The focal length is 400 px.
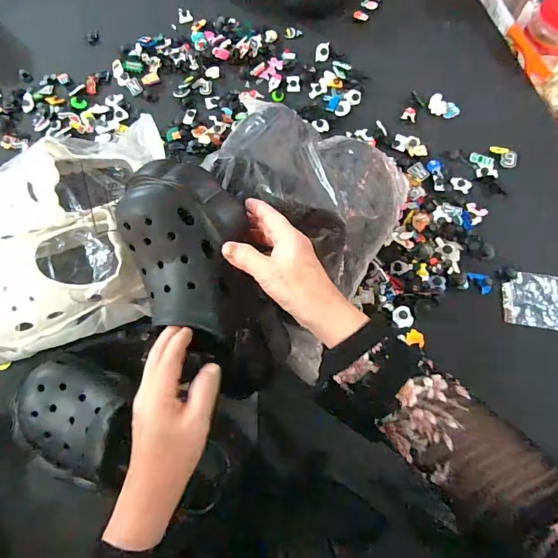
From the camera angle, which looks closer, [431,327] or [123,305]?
[123,305]

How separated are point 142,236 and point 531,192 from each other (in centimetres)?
55.0

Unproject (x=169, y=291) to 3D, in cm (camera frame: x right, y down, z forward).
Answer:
(-11.3, 1.0, 40.4)

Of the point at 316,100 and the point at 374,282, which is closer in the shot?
the point at 374,282

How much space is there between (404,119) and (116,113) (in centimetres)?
47.0

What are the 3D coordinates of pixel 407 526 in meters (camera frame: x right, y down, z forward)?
(0.100, 0.191, 0.355)

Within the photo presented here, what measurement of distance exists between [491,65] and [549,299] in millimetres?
395

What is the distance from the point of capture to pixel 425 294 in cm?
55.1

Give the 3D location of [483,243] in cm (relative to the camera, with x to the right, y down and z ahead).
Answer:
(27.9, -5.3, 57.0)

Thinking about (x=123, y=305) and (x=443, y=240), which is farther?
(x=443, y=240)

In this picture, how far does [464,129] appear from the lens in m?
0.620

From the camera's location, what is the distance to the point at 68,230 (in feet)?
1.478

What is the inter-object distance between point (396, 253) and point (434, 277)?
2.35 inches

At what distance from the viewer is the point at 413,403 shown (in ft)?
1.090

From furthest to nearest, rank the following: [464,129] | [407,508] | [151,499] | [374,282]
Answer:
[464,129] > [374,282] > [407,508] > [151,499]

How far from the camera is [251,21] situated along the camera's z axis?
0.661 m

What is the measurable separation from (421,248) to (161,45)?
54.5cm

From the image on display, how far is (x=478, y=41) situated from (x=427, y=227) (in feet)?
1.275

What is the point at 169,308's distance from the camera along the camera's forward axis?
408 mm

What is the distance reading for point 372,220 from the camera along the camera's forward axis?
484 mm

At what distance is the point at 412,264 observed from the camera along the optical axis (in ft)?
1.798

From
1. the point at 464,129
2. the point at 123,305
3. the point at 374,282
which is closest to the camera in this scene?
the point at 123,305

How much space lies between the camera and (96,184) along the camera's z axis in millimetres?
464
